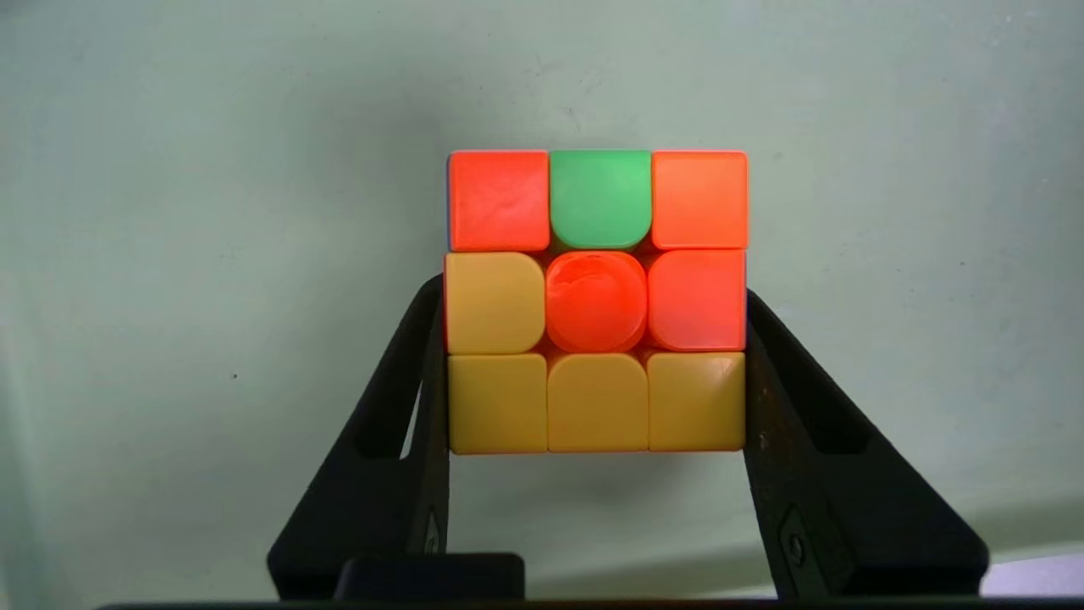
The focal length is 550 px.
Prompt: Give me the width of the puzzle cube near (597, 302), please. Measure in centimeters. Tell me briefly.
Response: For the puzzle cube near (597, 302), the width is 2 centimeters.

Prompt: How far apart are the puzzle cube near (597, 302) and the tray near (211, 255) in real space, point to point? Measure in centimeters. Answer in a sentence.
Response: A straight line from the puzzle cube near (597, 302) to the tray near (211, 255) would be 14 centimeters long.

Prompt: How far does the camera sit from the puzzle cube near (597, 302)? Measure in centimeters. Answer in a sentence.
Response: The camera sees the puzzle cube near (597, 302) at a depth of 11 centimeters.

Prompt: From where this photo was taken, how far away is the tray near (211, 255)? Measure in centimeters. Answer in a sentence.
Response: The tray near (211, 255) appears at a camera distance of 18 centimeters.

